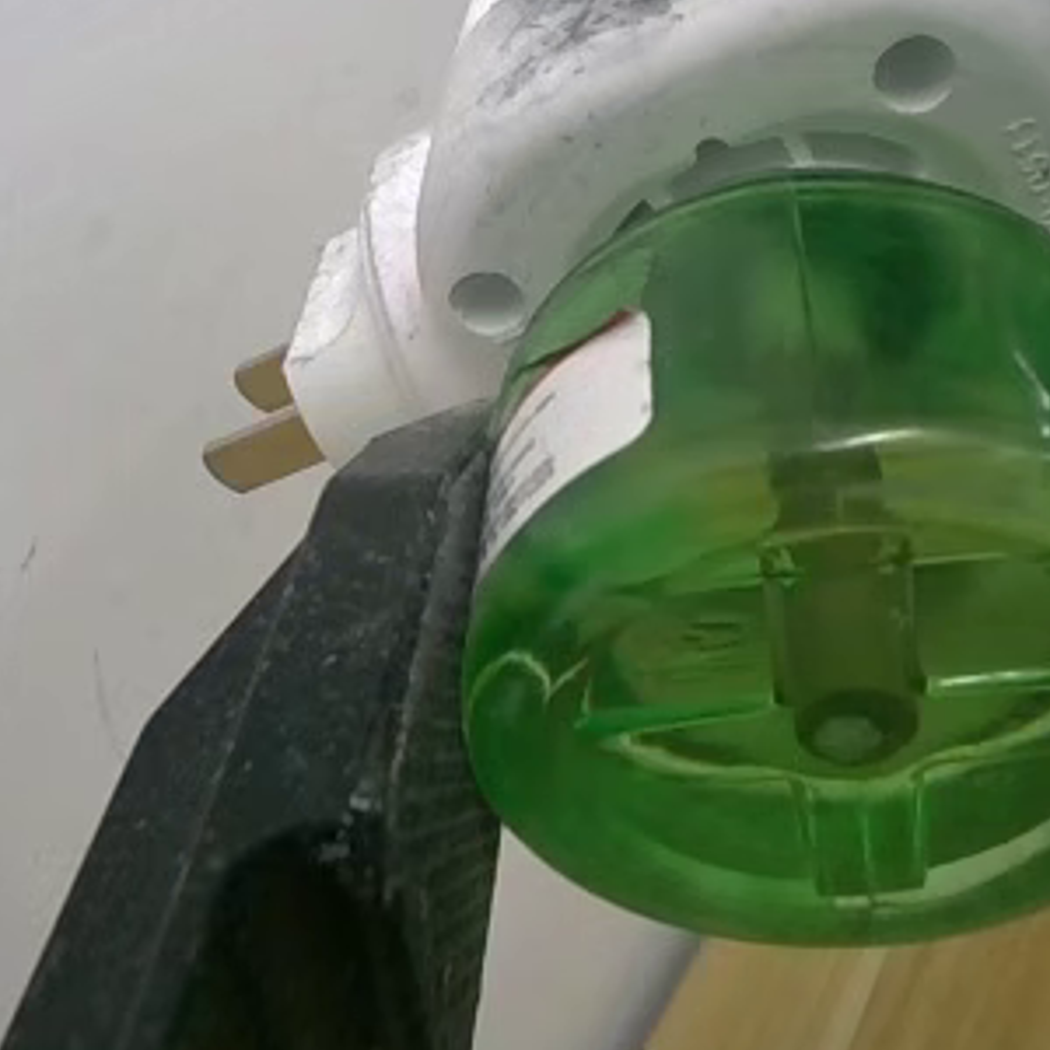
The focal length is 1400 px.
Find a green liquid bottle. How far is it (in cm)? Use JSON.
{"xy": [859, 645], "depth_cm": 6.7}
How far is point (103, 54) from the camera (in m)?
0.24
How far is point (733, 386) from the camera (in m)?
0.07
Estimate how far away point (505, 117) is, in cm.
8.9
